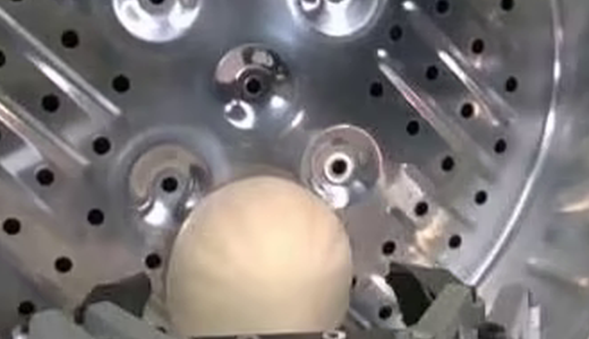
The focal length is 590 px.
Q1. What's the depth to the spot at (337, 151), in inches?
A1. about 9.9 inches

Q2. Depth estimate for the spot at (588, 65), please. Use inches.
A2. about 10.2 inches

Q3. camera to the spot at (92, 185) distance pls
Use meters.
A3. about 0.224 meters

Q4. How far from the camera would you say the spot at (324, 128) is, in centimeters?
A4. about 24.8 centimeters

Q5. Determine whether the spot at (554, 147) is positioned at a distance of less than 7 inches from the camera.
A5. nope

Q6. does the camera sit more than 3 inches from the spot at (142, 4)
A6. yep

